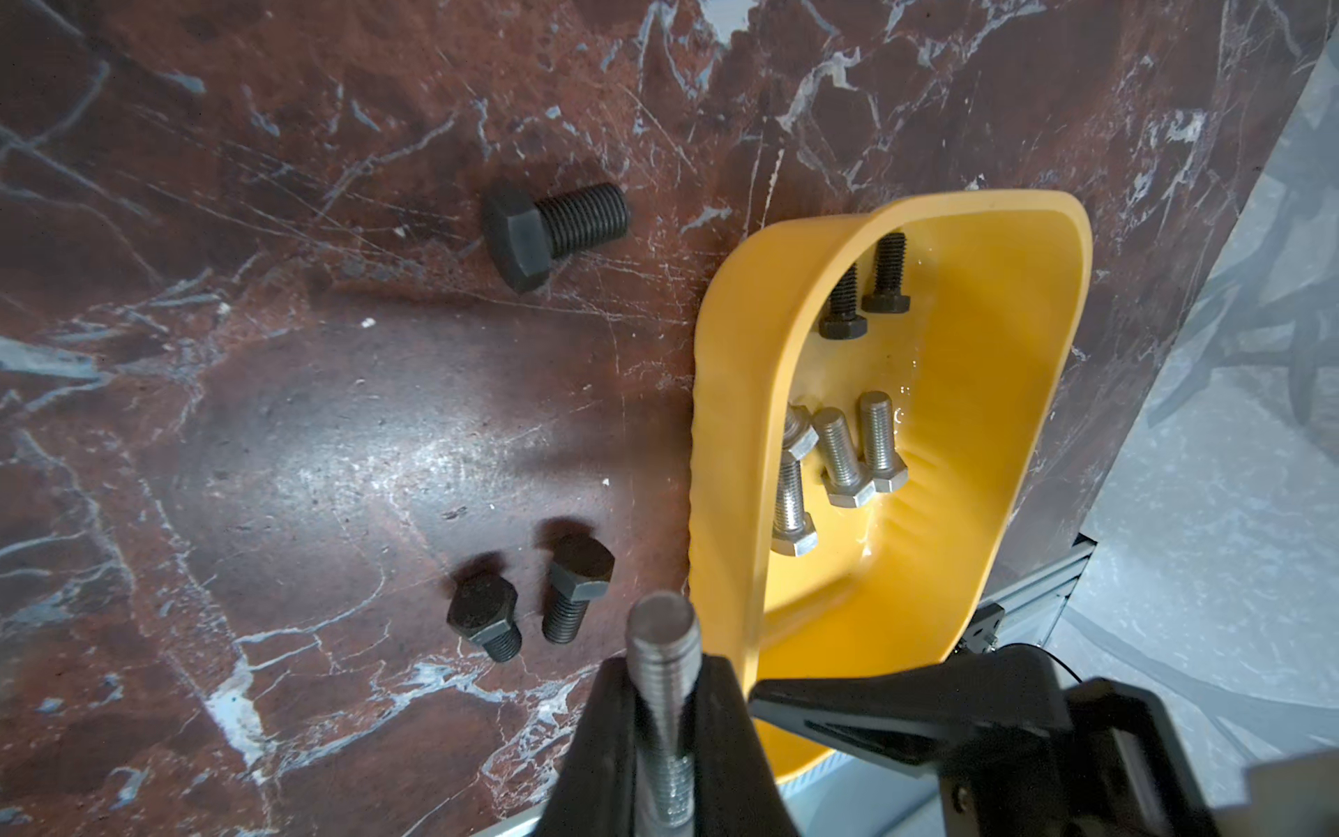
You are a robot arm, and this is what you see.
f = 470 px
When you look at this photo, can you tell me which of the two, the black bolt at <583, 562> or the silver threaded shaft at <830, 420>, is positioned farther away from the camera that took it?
silver threaded shaft
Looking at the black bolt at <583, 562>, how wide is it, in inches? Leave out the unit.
0.8
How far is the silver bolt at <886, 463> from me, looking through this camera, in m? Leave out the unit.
0.250
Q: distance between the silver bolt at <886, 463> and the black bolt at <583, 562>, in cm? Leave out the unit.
16.7
